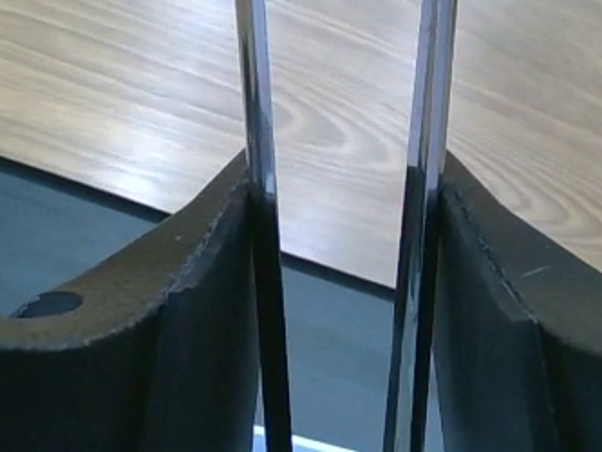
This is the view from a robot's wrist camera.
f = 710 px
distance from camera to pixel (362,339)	35.6 centimetres
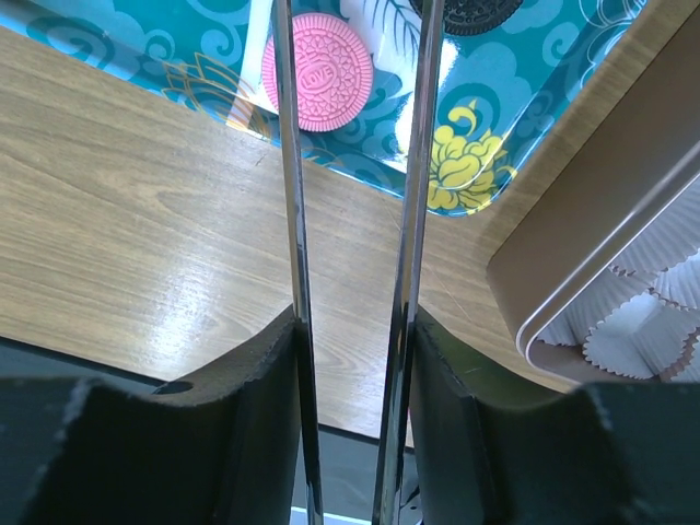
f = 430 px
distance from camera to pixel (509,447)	5.2 centimetres
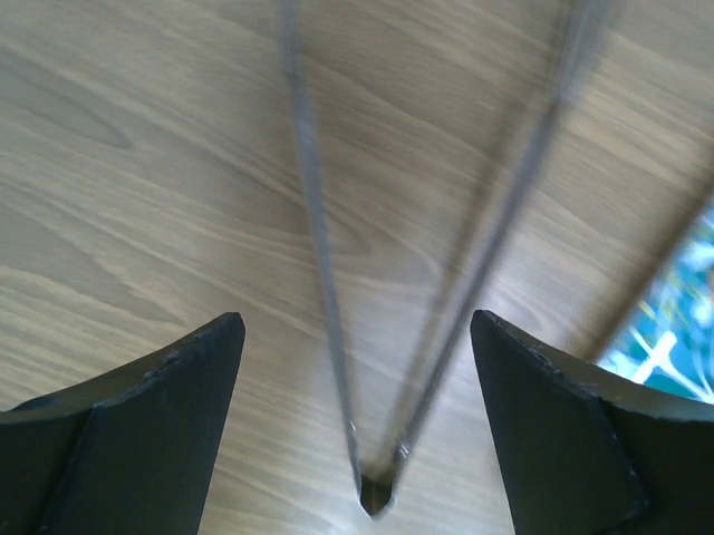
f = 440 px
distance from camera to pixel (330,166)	19.8 centimetres
